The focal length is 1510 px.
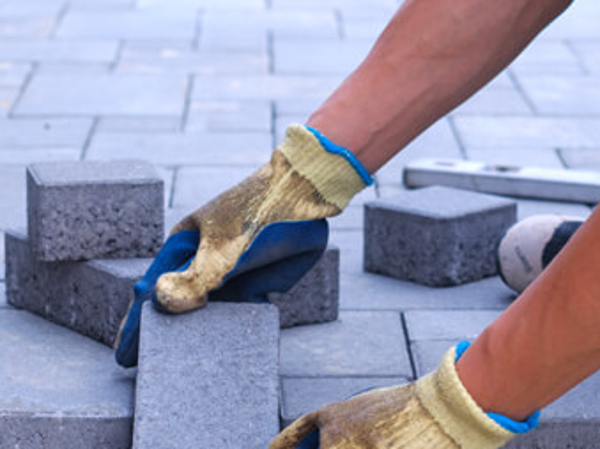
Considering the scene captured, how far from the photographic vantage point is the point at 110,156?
11.7ft

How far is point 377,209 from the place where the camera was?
275cm

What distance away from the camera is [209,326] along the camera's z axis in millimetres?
2177

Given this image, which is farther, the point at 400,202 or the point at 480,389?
the point at 400,202

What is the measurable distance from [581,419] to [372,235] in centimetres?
76

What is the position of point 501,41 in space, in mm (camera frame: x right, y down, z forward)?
(292, -265, 2185)

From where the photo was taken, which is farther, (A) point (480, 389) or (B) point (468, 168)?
(B) point (468, 168)

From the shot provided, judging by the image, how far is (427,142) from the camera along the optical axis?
381cm

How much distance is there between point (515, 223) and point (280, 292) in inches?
23.7

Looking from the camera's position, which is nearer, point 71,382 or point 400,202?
point 71,382

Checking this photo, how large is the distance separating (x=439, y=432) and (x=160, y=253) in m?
0.64

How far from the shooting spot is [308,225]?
7.25 feet

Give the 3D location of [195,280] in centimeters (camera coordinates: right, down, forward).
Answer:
(-15, 8, 215)

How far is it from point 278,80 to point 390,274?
1704mm

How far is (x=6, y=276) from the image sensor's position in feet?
8.54

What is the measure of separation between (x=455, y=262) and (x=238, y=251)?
65cm

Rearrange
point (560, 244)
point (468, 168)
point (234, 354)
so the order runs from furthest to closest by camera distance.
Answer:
1. point (468, 168)
2. point (560, 244)
3. point (234, 354)

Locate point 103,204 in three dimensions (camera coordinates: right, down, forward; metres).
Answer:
(-0.31, -0.03, 2.36)

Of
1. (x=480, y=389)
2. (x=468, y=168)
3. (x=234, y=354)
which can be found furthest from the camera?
(x=468, y=168)

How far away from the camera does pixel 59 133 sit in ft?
12.5

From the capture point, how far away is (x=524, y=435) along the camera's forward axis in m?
2.12

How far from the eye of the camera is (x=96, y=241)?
7.80ft

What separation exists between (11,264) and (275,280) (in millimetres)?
515
